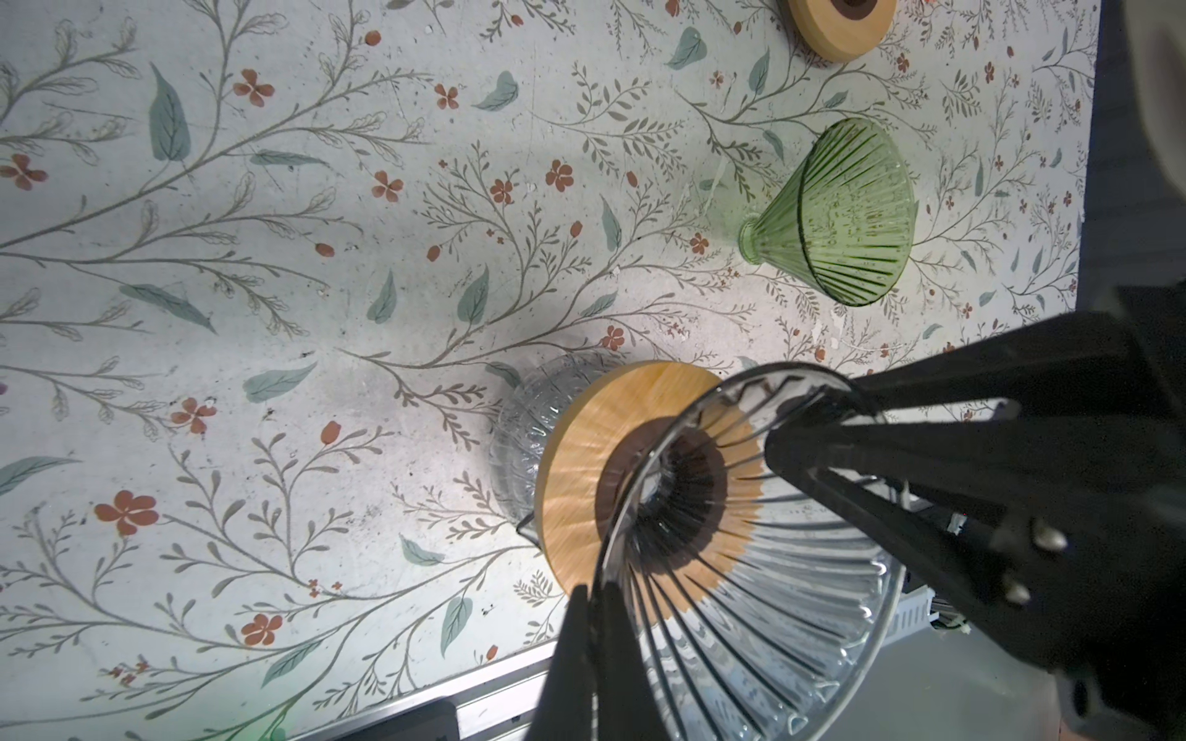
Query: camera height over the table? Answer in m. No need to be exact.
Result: 0.24 metres
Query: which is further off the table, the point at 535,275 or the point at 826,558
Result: the point at 826,558
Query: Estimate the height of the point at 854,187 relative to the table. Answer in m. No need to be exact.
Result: 0.06 metres
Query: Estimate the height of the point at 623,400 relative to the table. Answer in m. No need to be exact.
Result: 0.11 metres
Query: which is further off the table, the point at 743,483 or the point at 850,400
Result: the point at 850,400
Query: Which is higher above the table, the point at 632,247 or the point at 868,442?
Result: the point at 868,442
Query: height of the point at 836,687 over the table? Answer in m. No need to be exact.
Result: 0.16 metres
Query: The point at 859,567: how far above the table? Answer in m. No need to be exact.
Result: 0.16 metres
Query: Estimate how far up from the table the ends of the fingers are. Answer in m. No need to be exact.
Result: 0.16 metres
